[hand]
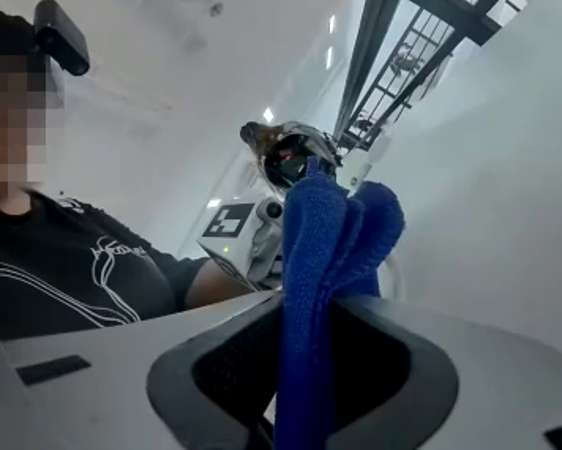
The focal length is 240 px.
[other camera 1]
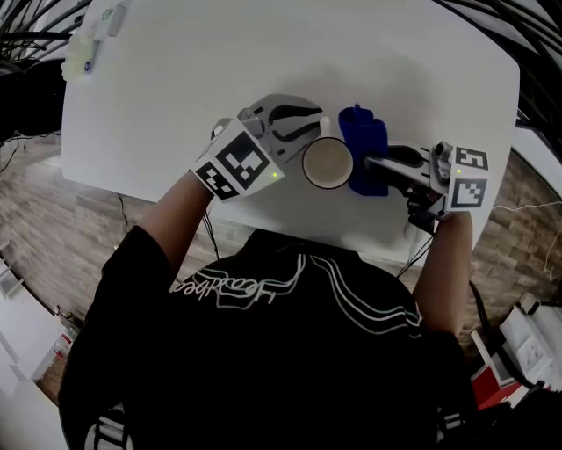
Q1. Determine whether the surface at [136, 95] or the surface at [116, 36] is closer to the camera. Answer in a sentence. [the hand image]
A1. Out of the surface at [136, 95] and the surface at [116, 36], closest to the camera is the surface at [116, 36].

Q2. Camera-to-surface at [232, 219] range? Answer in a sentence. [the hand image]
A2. The distance between the lens and the surface at [232, 219] is 27cm.

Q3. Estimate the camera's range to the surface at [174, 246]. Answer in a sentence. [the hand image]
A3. In camera coordinates, the surface at [174, 246] has a depth of 443cm.

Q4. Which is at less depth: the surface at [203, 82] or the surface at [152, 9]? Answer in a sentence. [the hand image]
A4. Looking at the surface at [203, 82] and the surface at [152, 9], the camera sits closer to the surface at [152, 9].

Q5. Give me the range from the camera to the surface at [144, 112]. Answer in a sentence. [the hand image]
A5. The z-distance from the camera to the surface at [144, 112] is 309cm.

